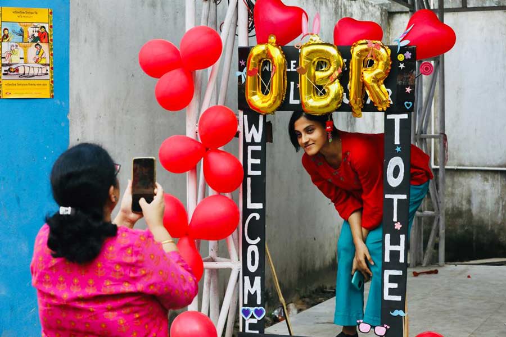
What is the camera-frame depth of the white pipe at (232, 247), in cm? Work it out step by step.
Edges: (231, 234), (233, 261)
Real span across the view ≈ 14.5 cm
Span in pixels = sqrt((233 - 231)^2 + (261 - 234)^2) = 27 px
Focal length ≈ 720 px
Distance = focal length * real span / span in pixels = 720 * 14.5 / 27 = 386.7 cm
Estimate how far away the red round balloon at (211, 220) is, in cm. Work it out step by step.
Edges: (191, 217), (239, 217)
Real span across the view ≈ 24.4 cm
Span in pixels = 239 - 191 = 48 px
Distance = focal length * real span / span in pixels = 720 * 24.4 / 48 = 366.0 cm
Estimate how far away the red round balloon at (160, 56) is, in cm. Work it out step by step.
Edges: (138, 58), (181, 58)
Real span across the view ≈ 21.9 cm
Span in pixels = 181 - 138 = 43 px
Distance = focal length * real span / span in pixels = 720 * 21.9 / 43 = 366.7 cm
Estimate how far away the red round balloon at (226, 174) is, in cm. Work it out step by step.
Edges: (223, 150), (223, 193)
Real span across the view ≈ 21.9 cm
Span in pixels = 193 - 150 = 43 px
Distance = focal length * real span / span in pixels = 720 * 21.9 / 43 = 366.7 cm
